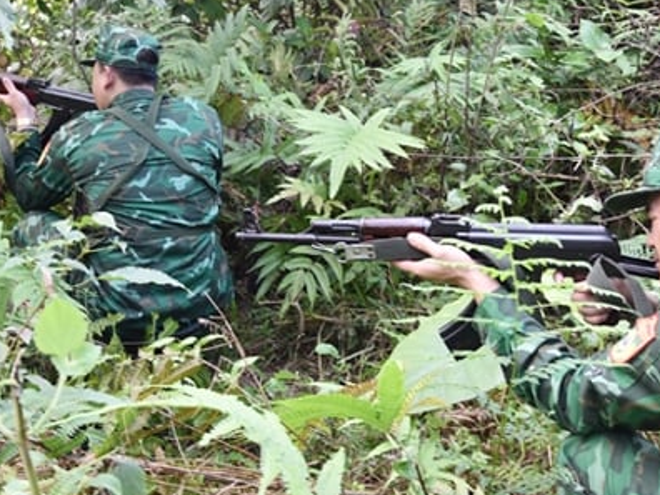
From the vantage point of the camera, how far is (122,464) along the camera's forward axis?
7.44ft

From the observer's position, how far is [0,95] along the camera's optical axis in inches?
208

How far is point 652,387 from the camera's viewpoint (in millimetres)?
2718

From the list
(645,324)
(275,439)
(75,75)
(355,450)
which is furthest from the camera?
(75,75)

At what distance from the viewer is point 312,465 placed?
3240mm

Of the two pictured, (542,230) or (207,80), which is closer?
(542,230)

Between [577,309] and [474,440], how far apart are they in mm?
588

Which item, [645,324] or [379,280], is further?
[379,280]

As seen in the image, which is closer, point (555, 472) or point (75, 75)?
point (555, 472)

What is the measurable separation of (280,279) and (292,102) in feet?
3.22

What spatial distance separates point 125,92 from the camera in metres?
5.04

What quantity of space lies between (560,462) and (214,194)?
102 inches

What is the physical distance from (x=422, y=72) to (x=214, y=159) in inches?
51.8

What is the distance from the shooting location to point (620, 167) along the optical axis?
17.9ft

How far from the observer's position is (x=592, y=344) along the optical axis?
3.64 m

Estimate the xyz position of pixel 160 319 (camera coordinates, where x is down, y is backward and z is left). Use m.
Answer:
(0.34, -5.06, 0.80)

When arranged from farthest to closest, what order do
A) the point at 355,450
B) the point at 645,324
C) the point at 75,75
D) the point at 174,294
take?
the point at 75,75
the point at 174,294
the point at 355,450
the point at 645,324

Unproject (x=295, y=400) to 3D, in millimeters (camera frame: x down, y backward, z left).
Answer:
(358, -2491, 79)

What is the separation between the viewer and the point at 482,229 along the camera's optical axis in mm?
3628

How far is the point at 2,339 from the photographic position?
2634 mm

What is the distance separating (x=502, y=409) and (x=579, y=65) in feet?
9.08

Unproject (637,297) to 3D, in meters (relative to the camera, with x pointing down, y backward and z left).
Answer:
(0.13, -2.84, -0.83)

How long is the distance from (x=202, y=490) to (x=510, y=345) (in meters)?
0.98
